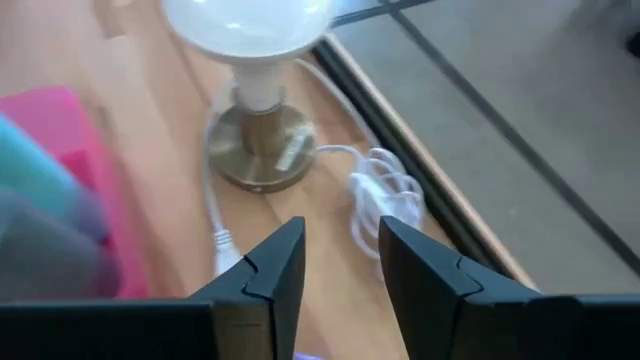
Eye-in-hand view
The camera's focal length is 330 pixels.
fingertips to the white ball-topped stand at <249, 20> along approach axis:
8 cm
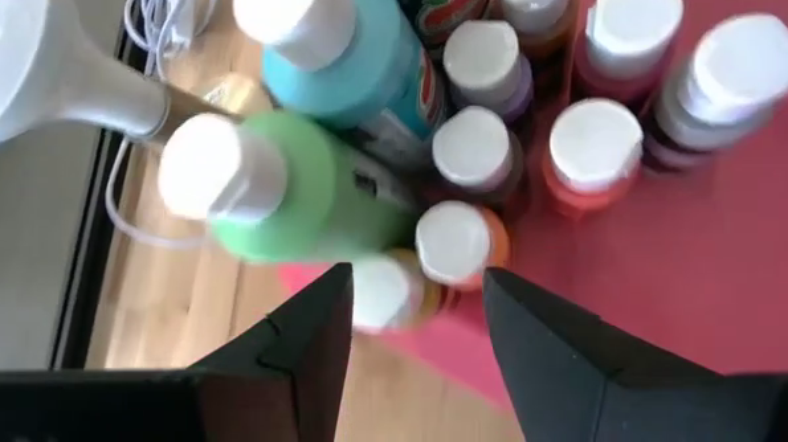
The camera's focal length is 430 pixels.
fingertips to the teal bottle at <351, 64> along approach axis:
4 cm
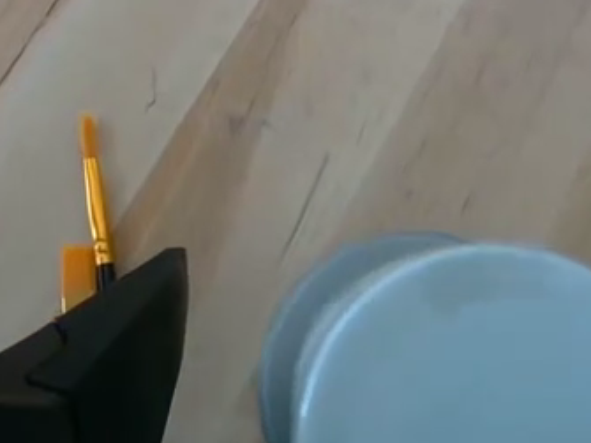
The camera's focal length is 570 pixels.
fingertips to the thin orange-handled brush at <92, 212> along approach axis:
3 cm
